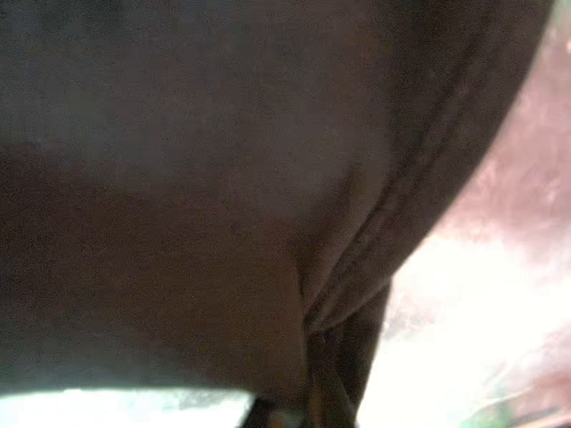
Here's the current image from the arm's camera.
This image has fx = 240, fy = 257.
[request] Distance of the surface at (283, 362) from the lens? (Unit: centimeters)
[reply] 7.9
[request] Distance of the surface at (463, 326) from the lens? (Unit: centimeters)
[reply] 12.3
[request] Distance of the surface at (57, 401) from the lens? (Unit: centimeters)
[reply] 8.5
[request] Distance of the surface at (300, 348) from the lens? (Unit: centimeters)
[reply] 8.4
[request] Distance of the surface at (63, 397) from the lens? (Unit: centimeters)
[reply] 8.5
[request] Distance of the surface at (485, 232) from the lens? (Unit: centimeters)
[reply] 11.1
